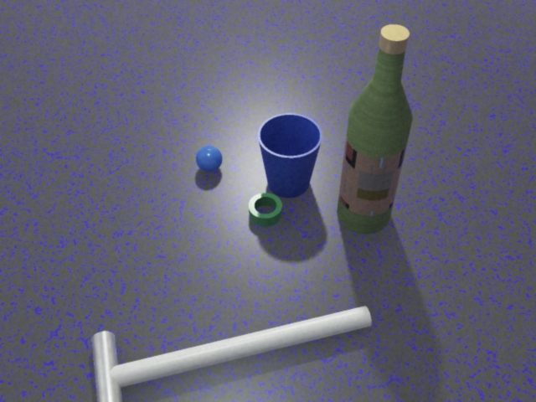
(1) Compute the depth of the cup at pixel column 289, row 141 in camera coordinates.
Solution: roughly 918 millimetres
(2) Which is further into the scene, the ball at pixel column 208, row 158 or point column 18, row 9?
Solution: point column 18, row 9
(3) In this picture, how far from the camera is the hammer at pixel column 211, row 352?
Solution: roughly 726 millimetres
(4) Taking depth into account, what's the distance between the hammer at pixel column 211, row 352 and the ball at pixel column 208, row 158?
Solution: roughly 306 millimetres
